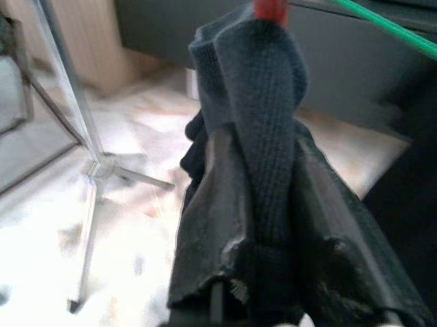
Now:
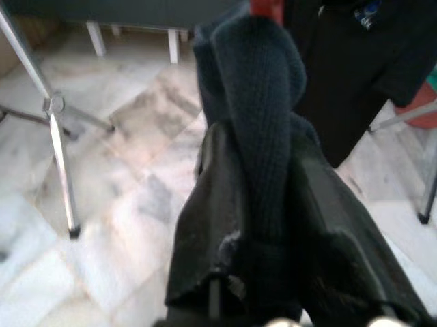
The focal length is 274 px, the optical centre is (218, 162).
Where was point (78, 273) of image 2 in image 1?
out of view
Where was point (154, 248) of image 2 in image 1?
out of view
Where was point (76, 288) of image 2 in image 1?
out of view
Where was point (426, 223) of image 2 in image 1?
out of view
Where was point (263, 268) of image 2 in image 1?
on the gripper
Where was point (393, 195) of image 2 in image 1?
out of view
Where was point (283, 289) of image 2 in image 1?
on the gripper
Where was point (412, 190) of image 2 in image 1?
out of view
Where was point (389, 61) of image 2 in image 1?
out of view
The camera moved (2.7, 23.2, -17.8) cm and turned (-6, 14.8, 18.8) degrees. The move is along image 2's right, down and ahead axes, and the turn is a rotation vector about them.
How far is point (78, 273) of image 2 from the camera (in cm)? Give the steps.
Match in image 1: out of view, so can't triangulate
Estimated depth ≈ 72.1 cm
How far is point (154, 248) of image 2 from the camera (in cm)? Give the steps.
Match in image 1: out of view, so can't triangulate
Estimated depth ≈ 76.6 cm
